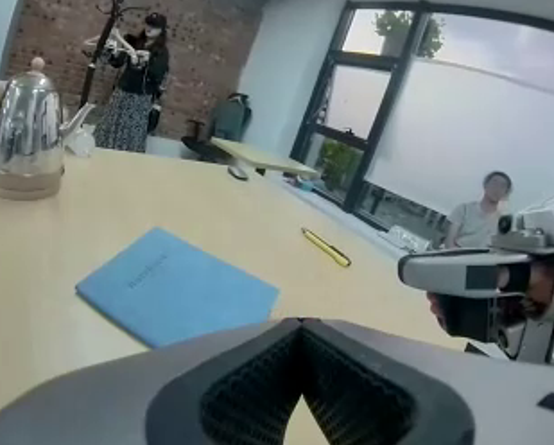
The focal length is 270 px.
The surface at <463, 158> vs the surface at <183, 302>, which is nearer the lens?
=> the surface at <183, 302>
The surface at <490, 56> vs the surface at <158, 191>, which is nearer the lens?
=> the surface at <158, 191>
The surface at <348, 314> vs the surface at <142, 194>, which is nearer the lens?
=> the surface at <348, 314>
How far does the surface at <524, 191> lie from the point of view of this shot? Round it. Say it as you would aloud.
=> one hundred fifty centimetres
